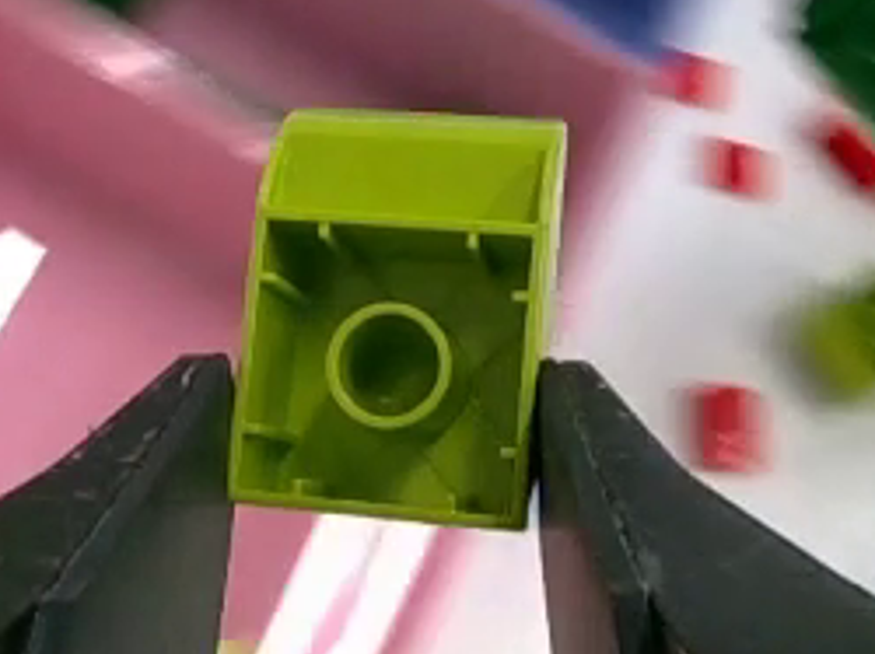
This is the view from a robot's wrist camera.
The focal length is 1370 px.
In this picture, the small lime brick at (862, 333) is positioned, with respect to the green brick at (404, 229), to the right.
toward the green brick at (404, 229), the camera-relative depth direction for the small lime brick at (862, 333): closer
In this shot, the vertical image direction of the green brick at (404, 229) with respect to the small lime brick at (862, 333) is up.
